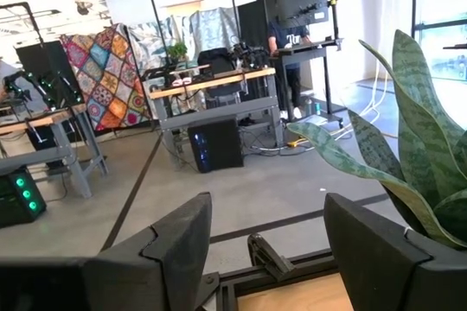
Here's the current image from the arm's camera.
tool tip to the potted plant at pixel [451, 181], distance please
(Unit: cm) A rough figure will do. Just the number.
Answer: 13
